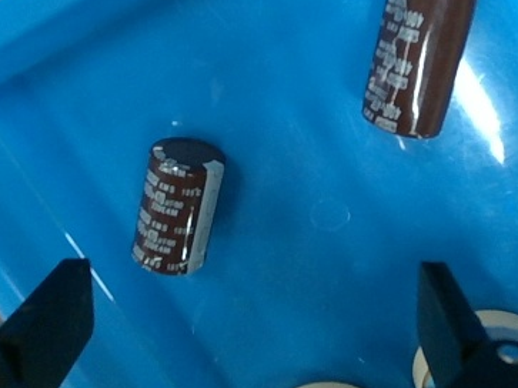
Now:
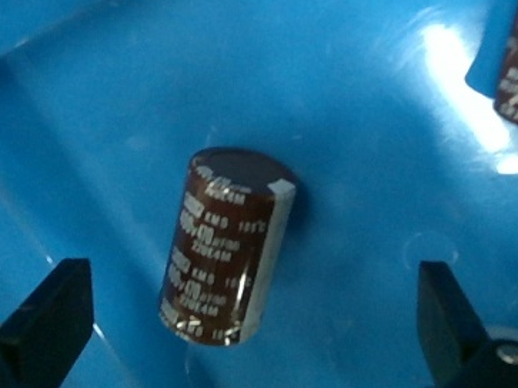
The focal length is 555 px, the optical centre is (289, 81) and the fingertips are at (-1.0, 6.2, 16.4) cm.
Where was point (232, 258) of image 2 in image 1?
[178, 213]
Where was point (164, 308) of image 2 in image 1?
[135, 250]
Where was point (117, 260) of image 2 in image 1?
[105, 218]
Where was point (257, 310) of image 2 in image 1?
[199, 250]
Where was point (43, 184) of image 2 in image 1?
[51, 163]
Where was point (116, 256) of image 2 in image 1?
[103, 214]
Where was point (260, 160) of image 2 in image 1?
[201, 146]
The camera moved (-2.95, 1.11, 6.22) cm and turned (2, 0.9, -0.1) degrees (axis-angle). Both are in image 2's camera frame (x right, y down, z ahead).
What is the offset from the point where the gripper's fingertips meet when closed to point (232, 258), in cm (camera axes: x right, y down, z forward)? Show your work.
In image 1: (178, 213)
Lens distortion: small
Without the rotation = (178, 213) rotated by (-2, -0.9, 0.1) degrees = (168, 234)
Shift in x = 168 - 232 = -64 px
Pixels from centre = 168 - 289 = -121 px
Depth = (focal length * move right - pixels from centre * move ahead) / shift = (555 * (-2.95) - (-121) * 6.22) / (-64) = (-1637.25 - (-752.62)) / (-64) = -884.63 / (-64) = 13.8 cm
Right of the camera = (x - centre x) * depth / focal length = (232 - 289) * 13.8 / 555 = -1.4 cm
Down from the camera = (y - centre y) * depth / focal length = (258 - 81) * 13.8 / 555 = 4.4 cm
Offset = (right, down, depth) - fingertips = (-1.4, 4.4, 13.8) - (-1.0, 6.2, 16.4) = (-0.4, -1.8, -2.6) cm
Between the fingers? no
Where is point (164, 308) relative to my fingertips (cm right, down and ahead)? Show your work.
In image 1: (135, 250)
Lens distortion: small
Without the rotation = (135, 250) rotated by (-2, -0.9, 0.1) degrees = (123, 272)
Shift in x = 123 - 164 = -41 px
Pixels from centre = 123 - 289 = -166 px
Depth = (focal length * move right - pixels from centre * move ahead) / shift = (555 * (-2.95) - (-166) * 6.22) / (-41) = (-1637.25 - (-1032.52)) / (-41) = -604.73 / (-41) = 14.7 cm
Right of the camera = (x - centre x) * depth / focal length = (164 - 289) * 14.7 / 555 = -3.3 cm
Down from the camera = (y - centre y) * depth / focal length = (308 - 81) * 14.7 / 555 = 6.0 cm
Offset = (right, down, depth) - fingertips = (-3.3, 6.0, 14.7) - (-1.0, 6.2, 16.4) = (-2.3, -0.2, -1.7) cm
Between the fingers? maybe
